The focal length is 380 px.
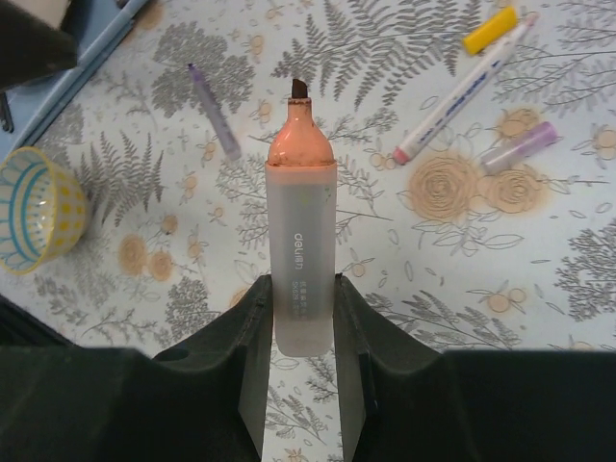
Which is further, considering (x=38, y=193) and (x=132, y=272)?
(x=38, y=193)

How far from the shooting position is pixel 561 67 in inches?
8.43

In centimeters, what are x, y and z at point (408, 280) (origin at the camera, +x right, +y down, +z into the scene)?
(6.5, 3.0, 24.6)

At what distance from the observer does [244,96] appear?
0.32 metres

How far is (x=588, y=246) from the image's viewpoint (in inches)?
8.04

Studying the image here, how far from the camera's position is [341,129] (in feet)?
0.90

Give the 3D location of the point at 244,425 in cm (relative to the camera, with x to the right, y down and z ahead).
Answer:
(-1.2, 3.7, 7.4)

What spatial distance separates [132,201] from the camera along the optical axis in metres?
0.37

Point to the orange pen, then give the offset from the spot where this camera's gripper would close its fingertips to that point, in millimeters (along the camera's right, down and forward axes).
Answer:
[300,242], offset (-1, -17, -21)

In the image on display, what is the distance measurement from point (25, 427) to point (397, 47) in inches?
11.11

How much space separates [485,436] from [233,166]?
30.5 cm

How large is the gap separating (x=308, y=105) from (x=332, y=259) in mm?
53

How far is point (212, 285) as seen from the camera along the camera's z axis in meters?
0.32

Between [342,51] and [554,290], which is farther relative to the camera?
[342,51]

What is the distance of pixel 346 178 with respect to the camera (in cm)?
27.0

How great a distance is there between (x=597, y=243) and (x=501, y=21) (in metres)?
0.14

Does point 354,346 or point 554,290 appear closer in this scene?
point 354,346

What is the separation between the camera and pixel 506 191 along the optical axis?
223mm
